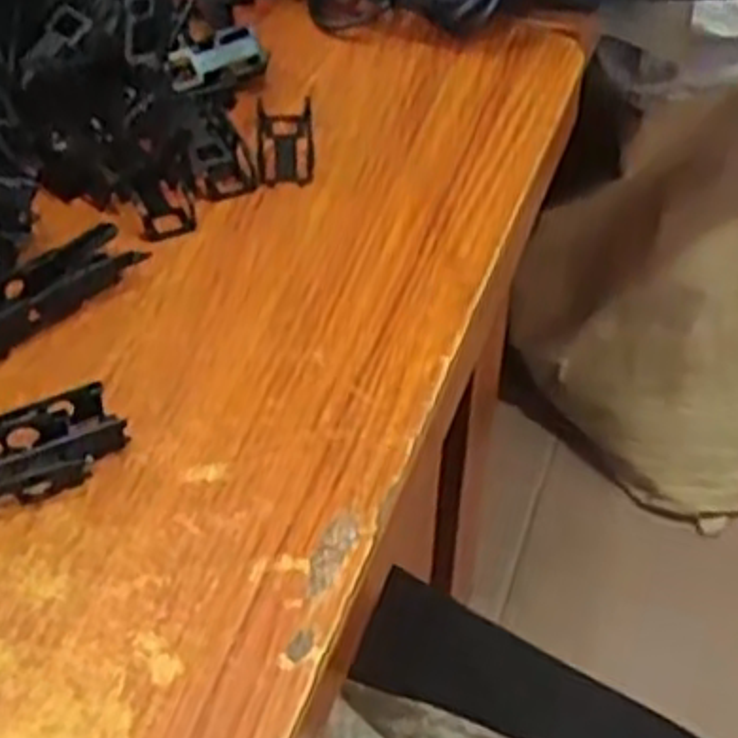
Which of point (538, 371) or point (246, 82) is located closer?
point (246, 82)

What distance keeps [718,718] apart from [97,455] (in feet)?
2.227

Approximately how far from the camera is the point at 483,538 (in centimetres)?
90.8

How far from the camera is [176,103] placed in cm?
39.8

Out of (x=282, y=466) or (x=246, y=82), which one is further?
(x=246, y=82)

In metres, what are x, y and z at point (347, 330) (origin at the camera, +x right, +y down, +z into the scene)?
(-0.006, -0.012, 0.340)

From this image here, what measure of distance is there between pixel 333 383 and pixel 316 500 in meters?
0.041

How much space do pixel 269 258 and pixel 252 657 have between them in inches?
5.57

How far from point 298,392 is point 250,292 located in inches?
1.77

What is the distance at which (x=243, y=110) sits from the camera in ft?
1.337

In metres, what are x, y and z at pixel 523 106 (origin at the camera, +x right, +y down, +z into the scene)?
(0.057, -0.097, 0.424)

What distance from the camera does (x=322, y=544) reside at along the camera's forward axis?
288 mm

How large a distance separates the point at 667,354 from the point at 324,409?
2.413 ft

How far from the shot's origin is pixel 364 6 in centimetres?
46.8

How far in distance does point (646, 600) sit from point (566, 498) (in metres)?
0.136

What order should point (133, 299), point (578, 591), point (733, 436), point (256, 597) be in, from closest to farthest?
1. point (256, 597)
2. point (133, 299)
3. point (578, 591)
4. point (733, 436)

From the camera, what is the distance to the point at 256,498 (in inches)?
11.65

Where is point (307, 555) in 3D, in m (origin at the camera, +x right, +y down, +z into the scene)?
(-0.015, 0.047, 0.286)

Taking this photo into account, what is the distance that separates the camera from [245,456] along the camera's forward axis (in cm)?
30.5

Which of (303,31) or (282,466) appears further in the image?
(303,31)

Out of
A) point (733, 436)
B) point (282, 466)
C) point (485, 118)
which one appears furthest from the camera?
point (733, 436)

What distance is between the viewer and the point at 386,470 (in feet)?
0.994

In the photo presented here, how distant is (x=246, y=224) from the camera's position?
376 mm
